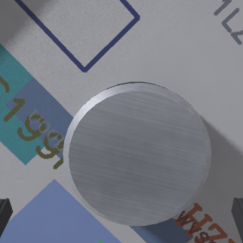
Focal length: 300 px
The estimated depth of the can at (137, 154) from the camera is 164 millimeters.
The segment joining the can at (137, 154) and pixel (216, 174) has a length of 70 millimeters.
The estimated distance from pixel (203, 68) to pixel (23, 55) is 115 millimeters.
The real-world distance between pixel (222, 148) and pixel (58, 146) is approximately 111 millimeters.
